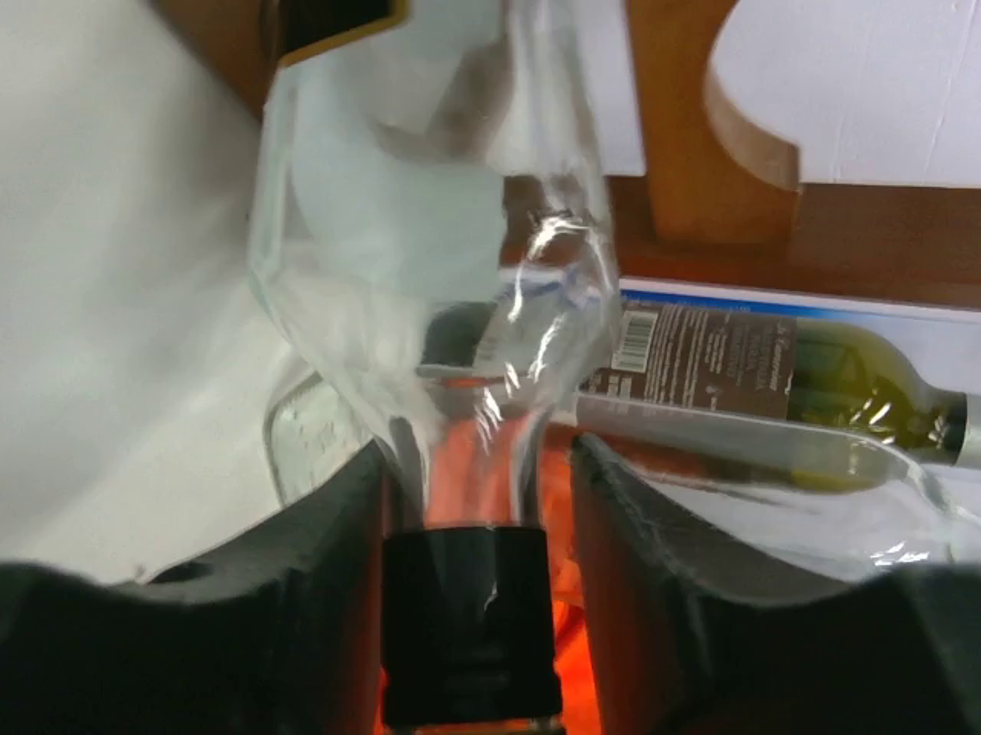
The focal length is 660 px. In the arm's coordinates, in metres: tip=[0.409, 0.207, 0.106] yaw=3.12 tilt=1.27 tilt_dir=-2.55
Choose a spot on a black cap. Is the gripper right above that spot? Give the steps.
Black cap: pixel (466, 574)
Where the gripper would land: (168, 394)
Error right in the image ≈ -0.041 m (as if seen from straight overhead; perspective puts the point's pixel right of the landing spot)
Error up in the image ≈ -0.005 m
Image right, in the arm's axes = (cos(yaw), sin(yaw)) = (cos(3.12), sin(3.12)) = (-1.000, 0.022)
Image up, in the arm's axes = (-sin(yaw), cos(yaw)) = (-0.022, -1.000)
Move = error right × image right + error up × image up = -0.041 × (-1.000, 0.022) + (-0.005) × (-0.022, -1.000) = (0.041, 0.004) m
Target = tip + move = (0.409, 0.207) + (0.041, 0.004) = (0.450, 0.211) m
Length of the move = √(0.041² + 0.004²) = 0.041 m
Lined up (within 0.02 m)? 0.041 ≥ 0.02, so no
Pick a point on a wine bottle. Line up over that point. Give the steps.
Wine bottle: pixel (810, 371)
Where the gripper would land: (168, 394)
Error right in the image ≈ 0.139 m
Error up in the image ≈ -0.015 m (as if seen from straight overhead; perspective puts the point's pixel above the landing spot)
Image right, in the arm's axes = (cos(yaw), sin(yaw)) = (cos(3.12), sin(3.12)) = (-1.000, 0.022)
Image up, in the arm's axes = (-sin(yaw), cos(yaw)) = (-0.022, -1.000)
Move = error right × image right + error up × image up = 0.139 × (-1.000, 0.022) + (-0.015) × (-0.022, -1.000) = (-0.139, 0.018) m
Target = tip + move = (0.409, 0.207) + (-0.139, 0.018) = (0.270, 0.225) m
Length of the move = √((-0.139)² + 0.018²) = 0.140 m
Lined up to begin with (within 0.02 m)? 0.140 ≥ 0.02, so no
